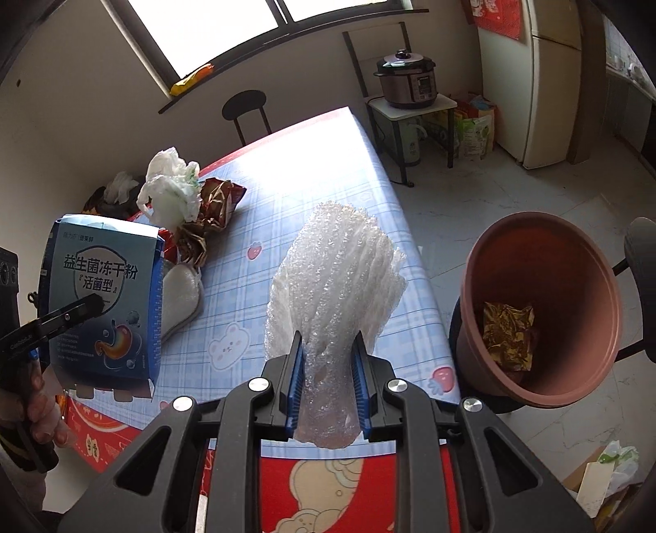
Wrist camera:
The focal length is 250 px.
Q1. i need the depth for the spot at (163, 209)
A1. 31.7 centimetres

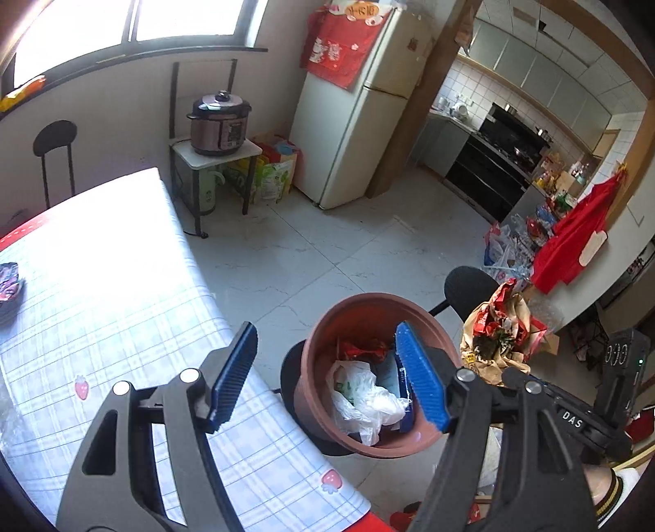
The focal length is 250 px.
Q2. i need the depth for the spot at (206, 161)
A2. 96.6 centimetres

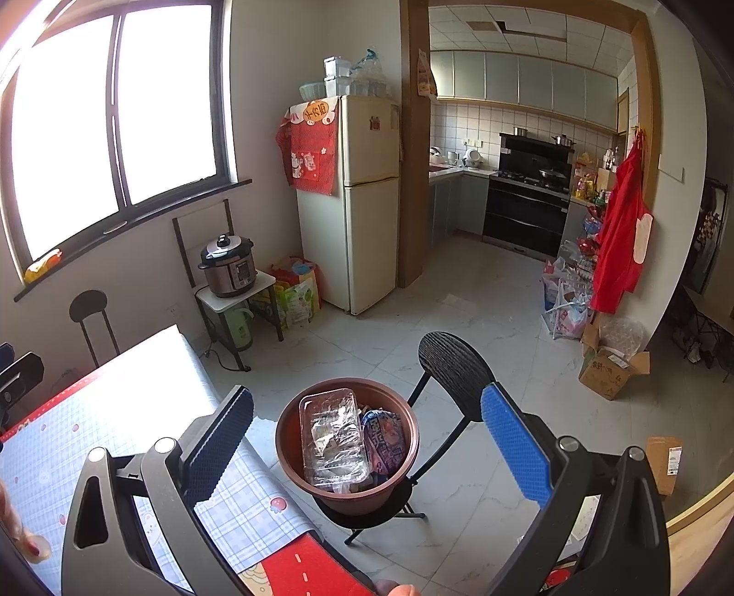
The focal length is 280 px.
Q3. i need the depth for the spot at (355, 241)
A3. 160.0 centimetres

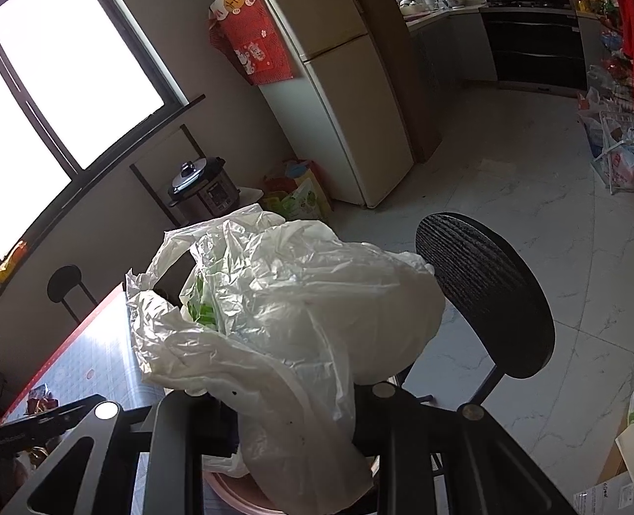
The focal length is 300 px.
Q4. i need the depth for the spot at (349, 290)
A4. 8.7 centimetres

